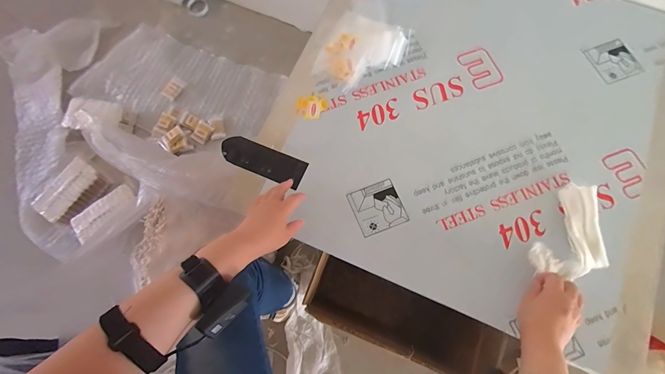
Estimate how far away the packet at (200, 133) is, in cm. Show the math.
Edges: (208, 123), (196, 141)
Actual size ≈ 7.7 cm
Size in the image = √((208 − 196)² + (141 − 123)²) = 22 px
Focal length ≈ 300 px
Depth = focal length × actual size ÷ size in the image = 300 × 7.7 ÷ 22 = 105.0 cm
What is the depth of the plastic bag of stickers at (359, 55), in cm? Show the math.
Edges: (377, 20), (343, 92)
Actual size ≈ 17.2 cm
Size in the image = √((377 − 343)² + (92 − 20)²) = 80 px
Depth = focal length × actual size ÷ size in the image = 300 × 17.2 ÷ 80 = 64.5 cm
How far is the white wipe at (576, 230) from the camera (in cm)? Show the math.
Edges: (570, 182), (569, 280)
Actual size ≈ 17.7 cm
Size in the image = √((570 − 569)² + (280 − 182)²) = 98 px
Depth = focal length × actual size ÷ size in the image = 300 × 17.7 ÷ 98 = 54.2 cm
